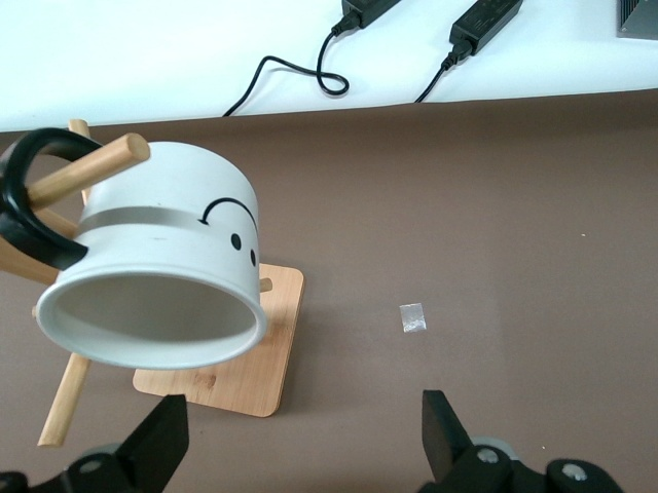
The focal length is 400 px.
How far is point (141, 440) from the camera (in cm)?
11.6
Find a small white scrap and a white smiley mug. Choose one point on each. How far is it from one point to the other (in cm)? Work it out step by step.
Small white scrap: pixel (412, 312), depth ~ 43.5 cm
White smiley mug: pixel (160, 295), depth ~ 21.8 cm
Difference across the image ~ 18.7 cm
Depth difference = 43.5 - 21.8 = 21.7 cm
Distance = sqrt(difference across the image**2 + depth difference**2) = sqrt(18.7**2 + 21.7**2) = 28.6 cm
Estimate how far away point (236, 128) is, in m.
0.54
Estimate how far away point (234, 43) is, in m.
0.60
